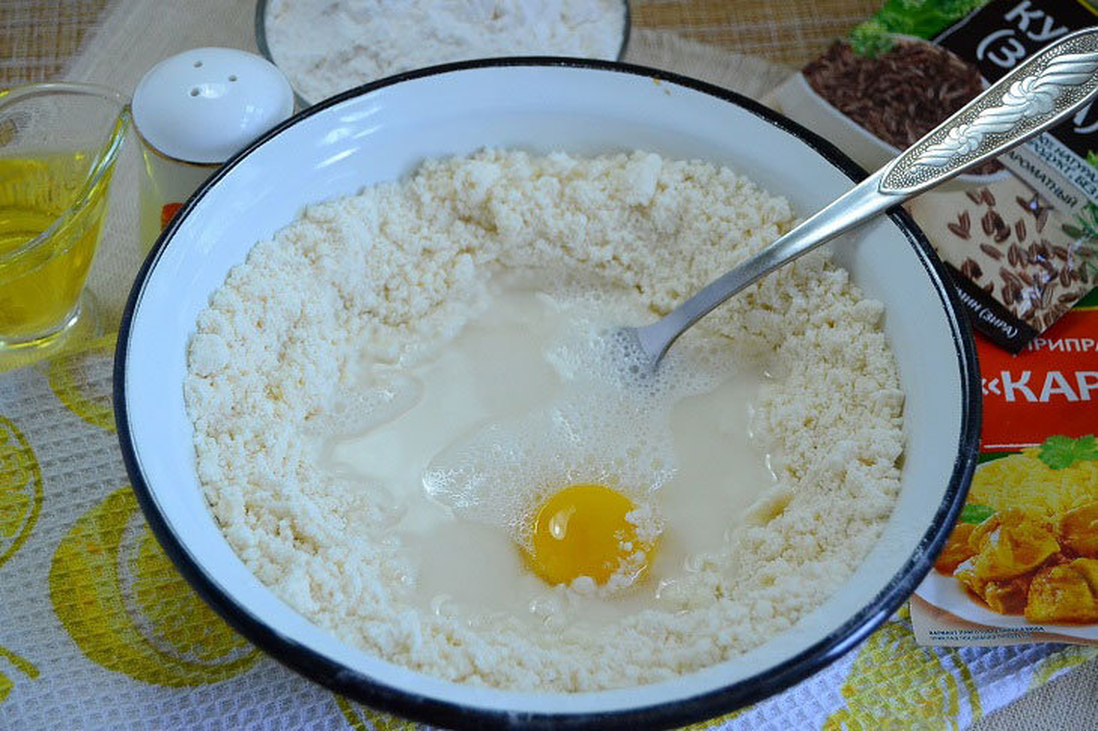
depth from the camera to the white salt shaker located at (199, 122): 46.1 cm.
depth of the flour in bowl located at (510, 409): 47.1 cm.
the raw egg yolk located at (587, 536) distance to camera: 44.2 cm.
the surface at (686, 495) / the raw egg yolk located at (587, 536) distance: 3.2 cm.
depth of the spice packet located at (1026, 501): 46.7 cm.
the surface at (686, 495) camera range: 45.6 cm.
